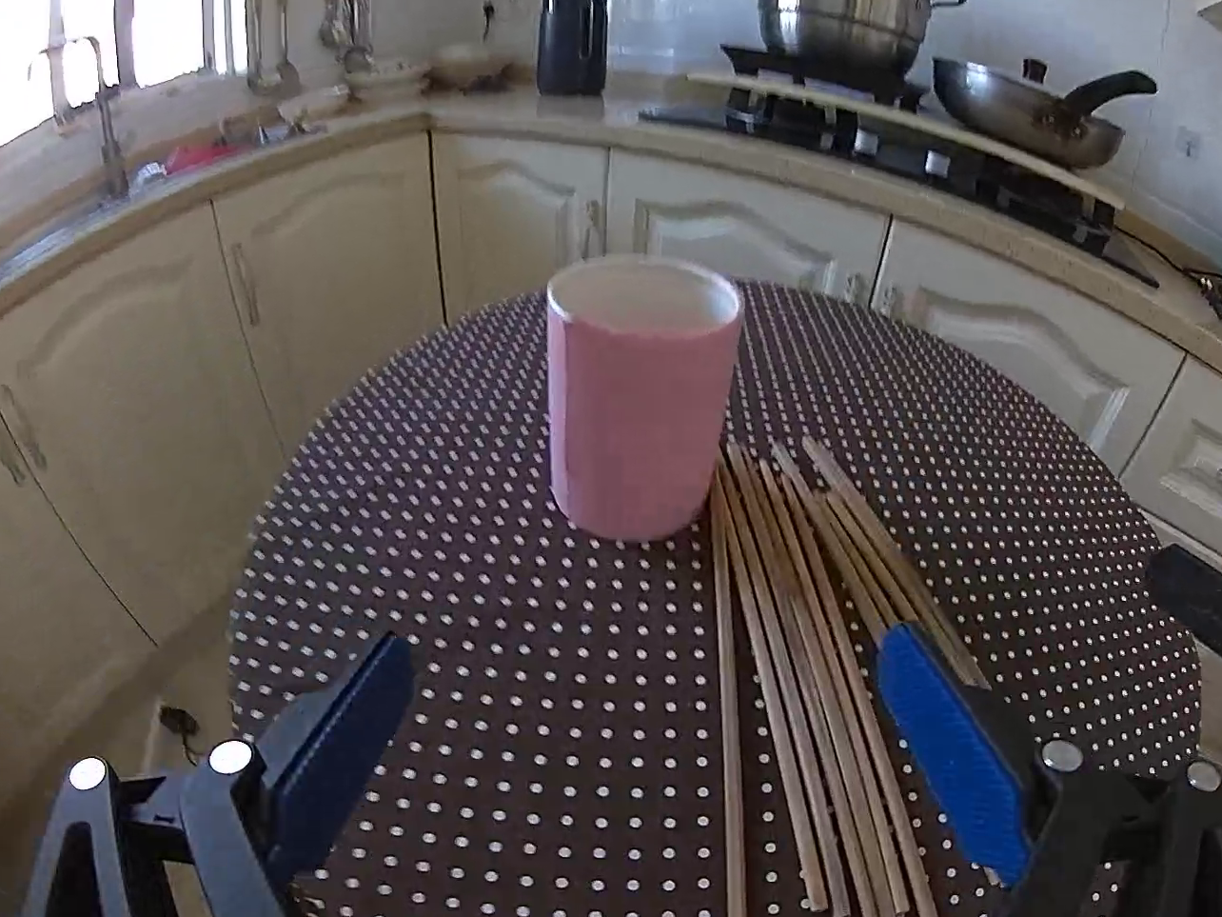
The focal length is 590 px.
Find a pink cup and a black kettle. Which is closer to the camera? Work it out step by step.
Pink cup: pixel (636, 429), depth ≈ 22.8 cm
Black kettle: pixel (572, 29), depth ≈ 87.6 cm
Comparison: 22.8 < 87.6
Closer to the camera: pink cup
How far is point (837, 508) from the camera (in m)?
0.28
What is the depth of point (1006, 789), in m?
0.06
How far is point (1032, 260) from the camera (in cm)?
51.9
